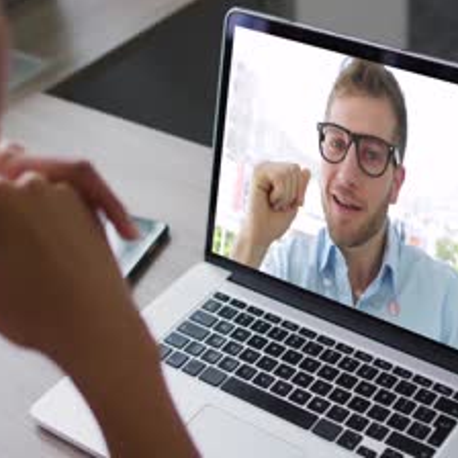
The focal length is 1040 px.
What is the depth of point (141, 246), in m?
1.091
